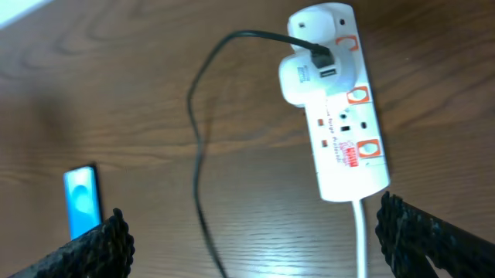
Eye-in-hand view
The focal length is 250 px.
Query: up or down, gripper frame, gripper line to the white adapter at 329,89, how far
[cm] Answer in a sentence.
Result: Nudge it 1.6 cm up.
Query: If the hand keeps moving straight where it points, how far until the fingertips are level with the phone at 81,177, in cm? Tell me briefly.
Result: Estimated 27.9 cm.
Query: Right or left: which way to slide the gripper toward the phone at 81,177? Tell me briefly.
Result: From what I can see, left.
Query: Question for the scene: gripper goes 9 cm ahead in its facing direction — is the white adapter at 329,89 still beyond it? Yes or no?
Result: Yes
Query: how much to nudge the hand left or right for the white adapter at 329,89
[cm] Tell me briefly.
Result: About 7.5 cm right, I think.
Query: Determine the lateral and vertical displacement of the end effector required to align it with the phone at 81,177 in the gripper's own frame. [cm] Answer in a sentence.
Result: It's 27.7 cm left and 16.3 cm down in the gripper's frame.
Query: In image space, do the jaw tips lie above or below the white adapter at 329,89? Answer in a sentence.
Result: The jaw tips appear below the white adapter at 329,89 in the image.
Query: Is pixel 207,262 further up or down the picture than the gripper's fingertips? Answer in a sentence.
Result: Pixel 207,262 is further down in the picture.
